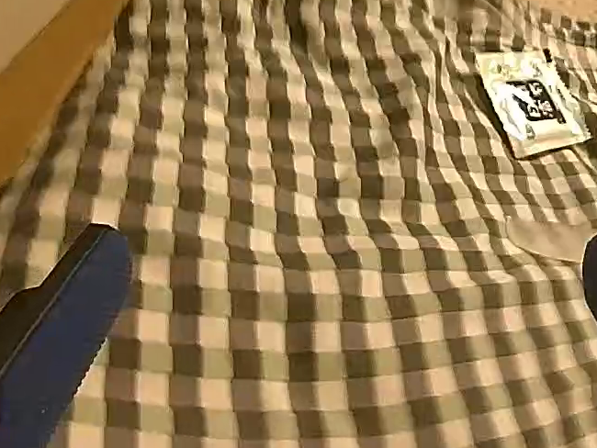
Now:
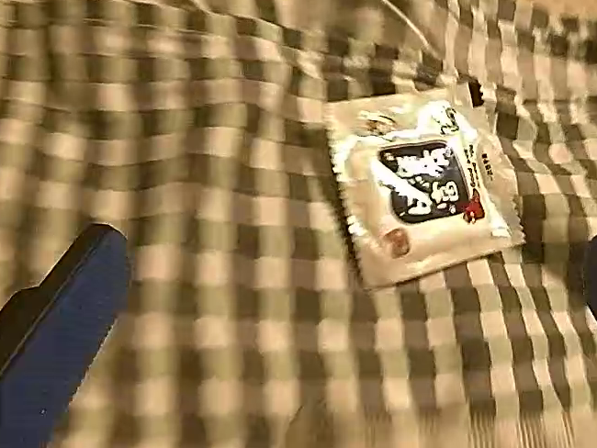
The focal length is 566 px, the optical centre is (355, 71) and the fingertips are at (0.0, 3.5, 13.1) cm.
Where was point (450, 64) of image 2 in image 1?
[527, 41]
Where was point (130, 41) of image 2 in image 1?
[354, 20]
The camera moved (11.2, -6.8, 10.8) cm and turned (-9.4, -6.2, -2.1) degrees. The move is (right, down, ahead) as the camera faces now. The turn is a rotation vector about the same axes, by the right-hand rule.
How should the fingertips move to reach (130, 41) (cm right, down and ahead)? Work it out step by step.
In image 1: (354, 20)
Lens distortion: significant, but it mostly cancels in the depth
With the camera's turn undone = (354, 20) rotated by (9.4, 6.2, 2.1) degrees = (420, -75)
Shift in x = 420 - 130 = 290 px
Pixels from centre = 420 - 355 = 65 px
Depth = (focal length * move right - pixels from centre * move ahead) / shift = (566 * 11.2 - 65 * 10.8) / 290 = (6339.2 - 702) / 290 = 5637.2 / 290 = 19.4 cm
Right of the camera: about -8.2 cm
Down from the camera: about -1.1 cm
From the fingertips = (right, down, depth) - fingertips = (-8.2, -1.1, 19.4) - (0.0, 3.5, 13.1) = (-8.2, -4.6, 6.3) cm
Between the fingers? no
